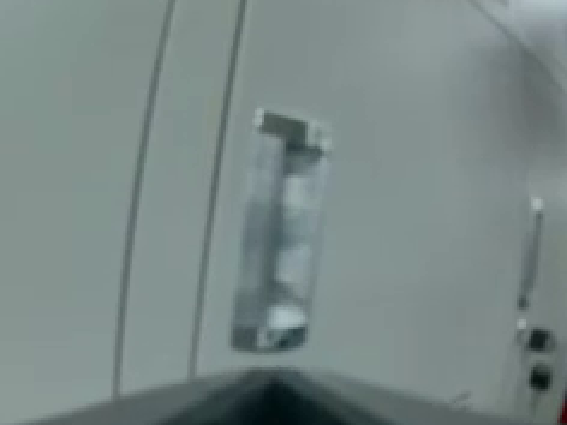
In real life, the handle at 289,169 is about 108 mm long.
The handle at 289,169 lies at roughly 164 mm from the camera.
